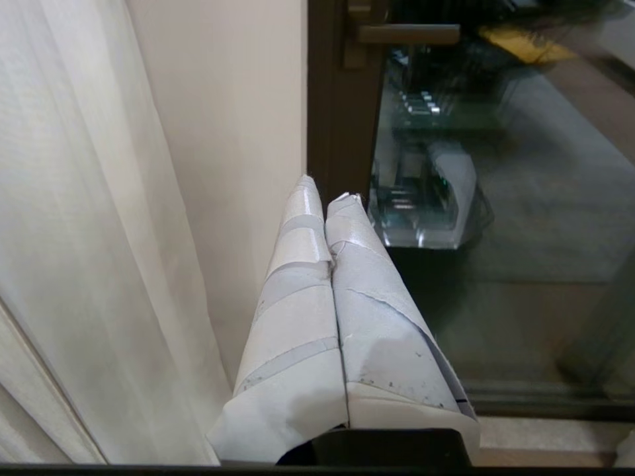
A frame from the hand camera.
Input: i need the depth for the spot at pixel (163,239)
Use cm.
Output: about 51.1cm
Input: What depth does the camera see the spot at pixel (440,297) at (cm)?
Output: about 99.4cm
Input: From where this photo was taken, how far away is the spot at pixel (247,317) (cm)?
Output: about 78.9cm
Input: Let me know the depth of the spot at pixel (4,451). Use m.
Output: about 0.685m
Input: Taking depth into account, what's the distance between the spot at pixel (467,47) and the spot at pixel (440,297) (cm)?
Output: about 55.4cm
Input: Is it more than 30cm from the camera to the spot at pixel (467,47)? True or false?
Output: true
